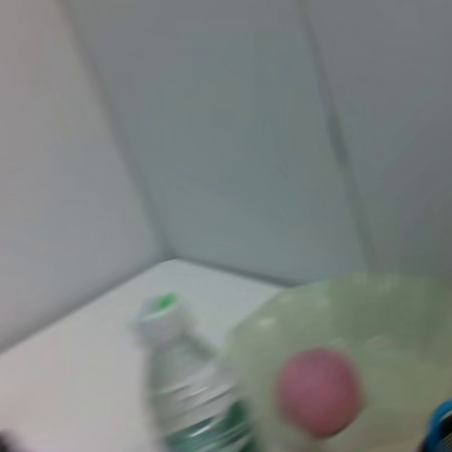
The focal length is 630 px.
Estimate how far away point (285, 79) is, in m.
0.584
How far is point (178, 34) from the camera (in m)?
0.667
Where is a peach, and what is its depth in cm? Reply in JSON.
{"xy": [319, 390], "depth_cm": 46.3}
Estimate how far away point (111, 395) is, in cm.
63.4
